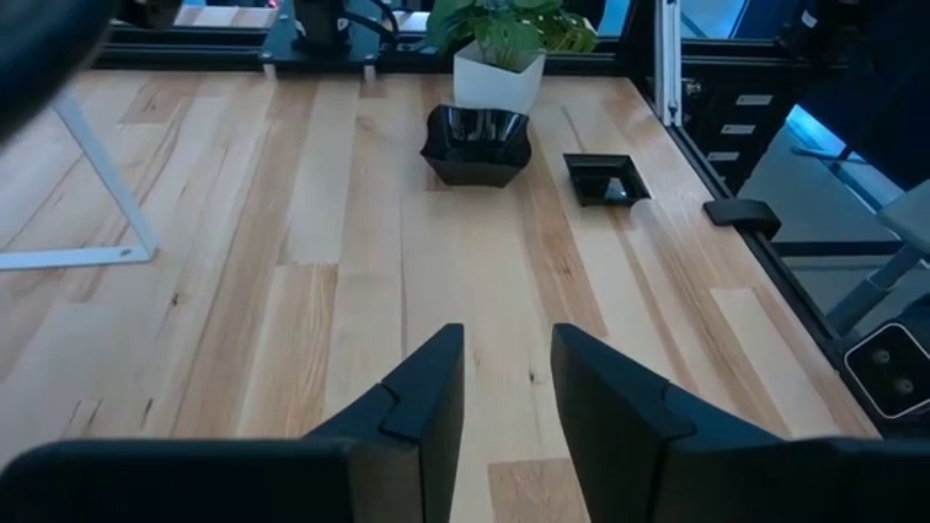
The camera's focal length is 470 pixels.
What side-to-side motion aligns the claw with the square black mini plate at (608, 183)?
11.0 cm to the right.

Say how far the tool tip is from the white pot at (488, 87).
Around 36.8 cm.

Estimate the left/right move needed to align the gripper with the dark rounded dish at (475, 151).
0.5 cm to the left.

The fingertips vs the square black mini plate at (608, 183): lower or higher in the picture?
Lower.

